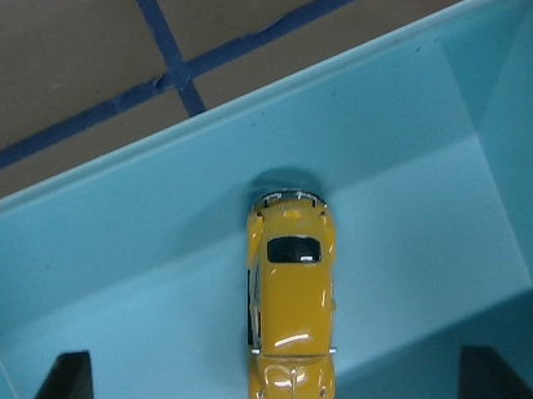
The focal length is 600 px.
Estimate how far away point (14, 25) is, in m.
0.333
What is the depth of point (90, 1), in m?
0.331
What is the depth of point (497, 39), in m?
0.271
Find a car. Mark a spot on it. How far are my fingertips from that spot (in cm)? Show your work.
Where the fingertips would meet: at (272, 367), depth ≈ 16.0 cm
Car: at (292, 253), depth ≈ 30.6 cm
Ahead = object depth - fingertip depth = 30.6 - 16.0 = 14.6 cm
Right of the fingertips ≈ 2.0 cm
Down from the fingertips ≈ -0.3 cm
Straight-line distance = √(ahead² + right² + down²) = √(14.6² + 2.0² + (-0.3)²) = 14.7 cm
